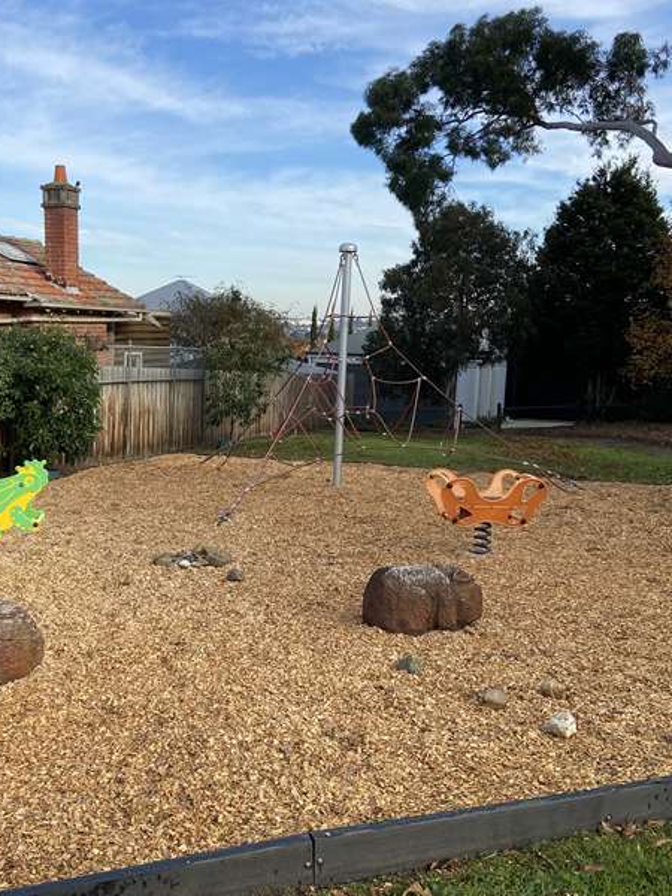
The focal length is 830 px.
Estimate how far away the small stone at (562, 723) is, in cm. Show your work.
Edge pixels: (542, 726), (578, 726)
True size ≈ 18.3 cm
Apparent size = 578 − 542 = 36 px
Depth = focal length × true size ÷ apparent size = 830 × 18.3 ÷ 36 = 421.9 cm
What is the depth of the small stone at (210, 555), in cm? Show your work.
Edge pixels: (188, 554), (232, 558)
True size ≈ 39.7 cm
Apparent size = √((232 − 188)² + (558 − 554)²) = 44 px
Depth = focal length × true size ÷ apparent size = 830 × 39.7 ÷ 44 = 748.9 cm
